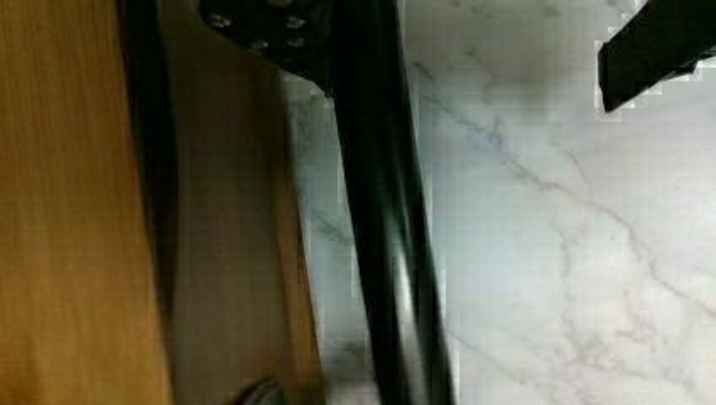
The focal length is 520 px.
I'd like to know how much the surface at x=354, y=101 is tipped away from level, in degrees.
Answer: Roughly 11 degrees.
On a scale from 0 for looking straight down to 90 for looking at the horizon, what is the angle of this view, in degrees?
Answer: Roughly 8 degrees.
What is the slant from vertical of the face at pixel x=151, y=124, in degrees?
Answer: Roughly 9 degrees.
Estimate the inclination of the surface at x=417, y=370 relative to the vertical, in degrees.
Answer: Roughly 76 degrees.
